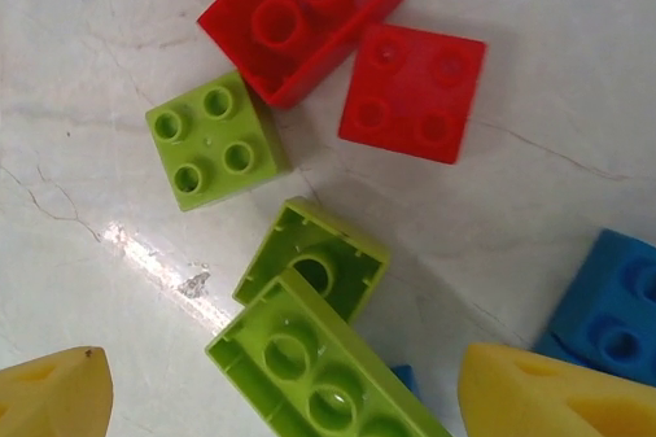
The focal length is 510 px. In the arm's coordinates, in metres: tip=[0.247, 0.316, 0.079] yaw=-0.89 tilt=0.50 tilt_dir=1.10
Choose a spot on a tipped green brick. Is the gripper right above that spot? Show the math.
Tipped green brick: at (314, 263)
Where the gripper would land: (310, 326)
Offset right in the picture: about -0.002 m
Offset up in the picture: about 0.012 m
Picture right, in the arm's axes = (cos(yaw), sin(yaw)) = (cos(-0.89), sin(-0.89)) = (0.629, -0.777)
Picture up, in the arm's axes = (-sin(yaw), cos(yaw)) = (0.777, 0.629)
Move = offset right * picture right + offset up * picture up = -0.002 * (0.629, -0.777) + 0.012 * (0.777, 0.629) = (0.008, 0.009) m
Goal = tip + move = (0.247, 0.316) + (0.008, 0.009) = (0.255, 0.325) m
Length of the move = sqrt(0.008^2 + 0.009^2) = 0.012 m
Lined up (within 0.02 m)? 0.012 < 0.02, so yes
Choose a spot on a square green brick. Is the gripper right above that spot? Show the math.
Square green brick: at (217, 140)
Where the gripper would land: (310, 326)
Offset right in the picture: about -0.028 m
Offset up in the picture: about 0.046 m
Picture right, in the arm's axes = (cos(yaw), sin(yaw)) = (cos(-0.89), sin(-0.89)) = (0.629, -0.777)
Picture up, in the arm's axes = (-sin(yaw), cos(yaw)) = (0.777, 0.629)
Move = offset right * picture right + offset up * picture up = -0.028 * (0.629, -0.777) + 0.046 * (0.777, 0.629) = (0.018, 0.051) m
Goal = tip + move = (0.247, 0.316) + (0.018, 0.051) = (0.265, 0.367) m
Length of the move = sqrt(0.018^2 + 0.051^2) = 0.054 m
Lined up (within 0.02 m)? 0.054 >= 0.02, so no
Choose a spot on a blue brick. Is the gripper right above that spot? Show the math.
Blue brick: at (632, 315)
Where the gripper would land: (310, 326)
Offset right in the picture: about 0.075 m
Offset up in the picture: about 0.001 m
Picture right, in the arm's axes = (cos(yaw), sin(yaw)) = (cos(-0.89), sin(-0.89)) = (0.629, -0.777)
Picture up, in the arm's axes = (-sin(yaw), cos(yaw)) = (0.777, 0.629)
Move = offset right * picture right + offset up * picture up = 0.075 * (0.629, -0.777) + 0.001 * (0.777, 0.629) = (0.048, -0.058) m
Goal = tip + move = (0.247, 0.316) + (0.048, -0.058) = (0.295, 0.258) m
Length of the move = sqrt(0.048^2 + (-0.058)^2) = 0.075 m
Lined up (within 0.02 m)? 0.075 >= 0.02, so no
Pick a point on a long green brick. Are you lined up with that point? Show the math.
Long green brick: at (340, 400)
Where the gripper would land: (310, 326)
Offset right in the picture: about 0.006 m
Offset up in the picture: about -0.020 m
Picture right, in the arm's axes = (cos(yaw), sin(yaw)) = (cos(-0.89), sin(-0.89)) = (0.629, -0.777)
Picture up, in the arm's axes = (-sin(yaw), cos(yaw)) = (0.777, 0.629)
Move = offset right * picture right + offset up * picture up = 0.006 * (0.629, -0.777) + (-0.020) * (0.777, 0.629) = (-0.012, -0.017) m
Goal = tip + move = (0.247, 0.316) + (-0.012, -0.017) = (0.235, 0.299) m
Length of the move = sqrt((-0.012)^2 + (-0.017)^2) = 0.021 m
Lined up (within 0.02 m)? 0.021 >= 0.02, so no
